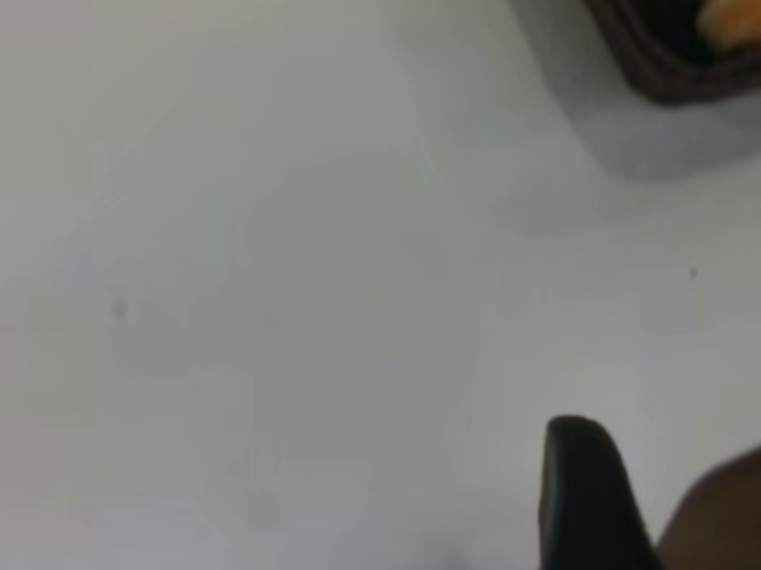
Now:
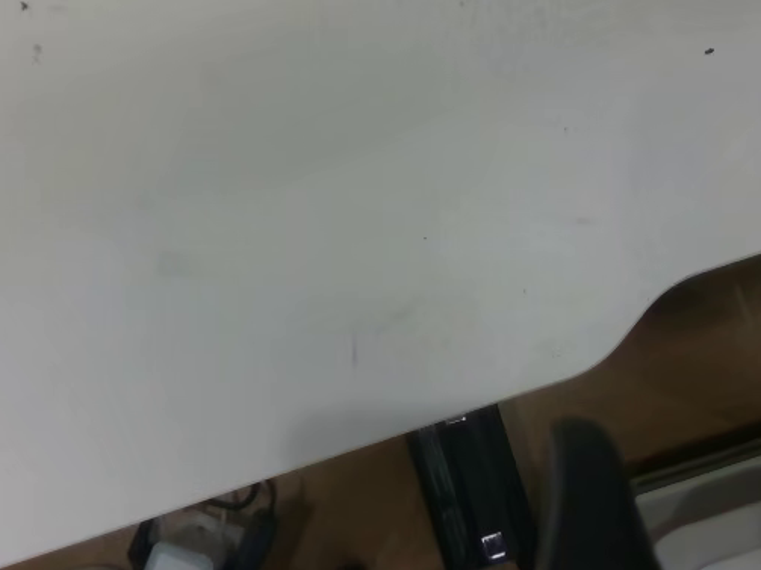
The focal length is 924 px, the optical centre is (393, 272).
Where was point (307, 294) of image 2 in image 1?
[377, 531]
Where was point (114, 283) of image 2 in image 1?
[210, 542]
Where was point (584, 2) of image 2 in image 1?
[577, 249]
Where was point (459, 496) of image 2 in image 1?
out of view
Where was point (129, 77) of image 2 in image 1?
[208, 361]
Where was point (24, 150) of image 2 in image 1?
[127, 435]
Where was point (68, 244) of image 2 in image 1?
[169, 512]
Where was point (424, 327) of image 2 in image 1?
[483, 549]
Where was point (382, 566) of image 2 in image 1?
out of view
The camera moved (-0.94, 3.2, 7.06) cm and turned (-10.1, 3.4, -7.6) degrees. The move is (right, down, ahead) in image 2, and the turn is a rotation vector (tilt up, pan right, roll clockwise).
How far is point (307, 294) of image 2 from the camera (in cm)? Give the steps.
Same point in image 1: (377, 531)
Lens distortion: small
Without the rotation = (377, 531) rotated by (10.1, -3.4, 7.6) degrees = (301, 355)
Shift in y = 355 - 294 = 61 px
Pixels from centre = 355 - 272 = 83 px
Depth = (focal length · move down - pixels from centre · move ahead) / shift = (924 · 3.2 - 83 · 7.06) / 61 = (2956.8 - 585.98) / 61 = 2370.82 / 61 = 38.9 cm
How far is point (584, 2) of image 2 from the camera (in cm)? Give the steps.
Same point in image 1: (577, 249)
Lens distortion: small
Without the rotation = (577, 249) rotated by (10.1, -3.4, 7.6) degrees = (536, 106)
Shift in y = 106 - 2 = 104 px
Pixels from centre = 106 - 272 = -166 px
Depth = (focal length · move down - pixels from centre · move ahead) / shift = (924 · 3.2 - (-166) · 7.06) / 104 = (2956.8 - (-1171.96)) / 104 = 4128.76 / 104 = 39.7 cm
